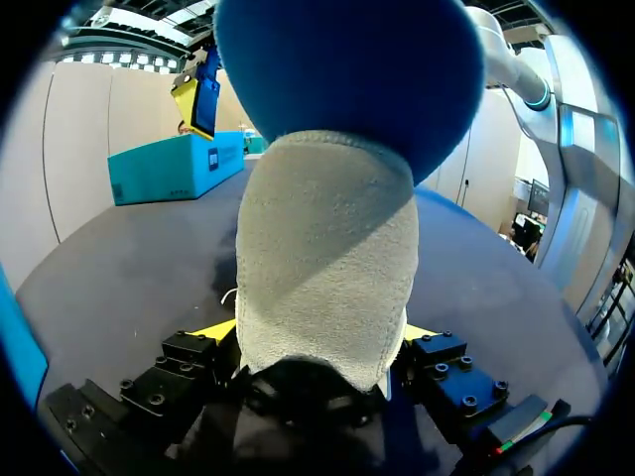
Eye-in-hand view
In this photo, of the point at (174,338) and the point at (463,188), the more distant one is the point at (463,188).
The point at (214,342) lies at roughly 3 inches from the camera.
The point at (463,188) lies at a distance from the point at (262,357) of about 102 inches.
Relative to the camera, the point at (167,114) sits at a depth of 65 inches.
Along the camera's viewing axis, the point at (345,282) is 2 inches out.
